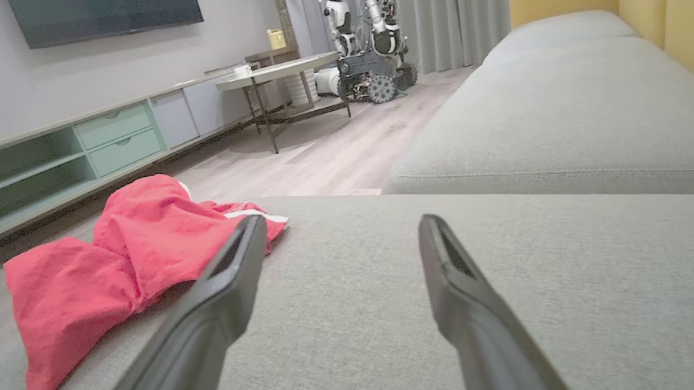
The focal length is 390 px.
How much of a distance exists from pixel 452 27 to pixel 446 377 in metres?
3.710

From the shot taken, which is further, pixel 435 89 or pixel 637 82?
pixel 435 89

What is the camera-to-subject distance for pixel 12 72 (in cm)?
184.4

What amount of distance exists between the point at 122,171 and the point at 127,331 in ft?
6.539

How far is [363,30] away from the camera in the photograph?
3.727 meters

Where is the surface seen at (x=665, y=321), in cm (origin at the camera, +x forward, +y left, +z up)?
(23.3, -19.2, -7.6)

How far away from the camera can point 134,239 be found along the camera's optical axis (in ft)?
1.294

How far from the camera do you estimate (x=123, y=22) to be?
7.527 ft

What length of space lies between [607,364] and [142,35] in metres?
2.902

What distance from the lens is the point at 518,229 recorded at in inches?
14.38

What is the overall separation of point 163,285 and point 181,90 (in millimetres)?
2286

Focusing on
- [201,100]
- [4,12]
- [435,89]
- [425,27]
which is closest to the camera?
[4,12]

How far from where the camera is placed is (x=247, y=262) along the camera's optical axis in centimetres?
9.4

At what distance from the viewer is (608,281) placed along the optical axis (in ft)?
0.898

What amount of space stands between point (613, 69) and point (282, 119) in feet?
6.720

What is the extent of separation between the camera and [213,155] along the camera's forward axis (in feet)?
8.692

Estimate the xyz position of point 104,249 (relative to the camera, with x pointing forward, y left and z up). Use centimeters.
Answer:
(39.8, 25.4, -5.7)

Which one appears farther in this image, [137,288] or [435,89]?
[435,89]

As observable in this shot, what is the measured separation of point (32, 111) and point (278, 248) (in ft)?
7.205

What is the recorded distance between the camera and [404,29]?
365.1 centimetres

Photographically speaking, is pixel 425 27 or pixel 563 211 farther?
pixel 425 27

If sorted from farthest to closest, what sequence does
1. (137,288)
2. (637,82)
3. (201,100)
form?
1. (201,100)
2. (637,82)
3. (137,288)

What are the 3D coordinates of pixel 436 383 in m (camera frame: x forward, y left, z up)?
(0.235, -0.054, -0.114)
